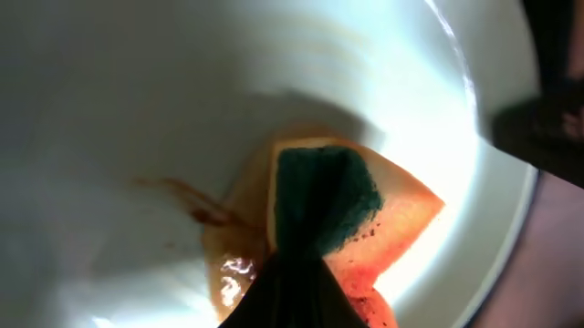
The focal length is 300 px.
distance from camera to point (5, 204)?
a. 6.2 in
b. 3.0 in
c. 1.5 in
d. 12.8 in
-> b
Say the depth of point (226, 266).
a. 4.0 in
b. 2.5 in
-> a
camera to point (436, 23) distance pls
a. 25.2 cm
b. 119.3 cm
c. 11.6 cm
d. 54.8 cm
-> c
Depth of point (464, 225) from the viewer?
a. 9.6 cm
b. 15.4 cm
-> b
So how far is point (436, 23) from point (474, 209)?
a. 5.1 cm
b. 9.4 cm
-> b
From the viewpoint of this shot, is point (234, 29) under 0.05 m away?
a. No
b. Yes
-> a
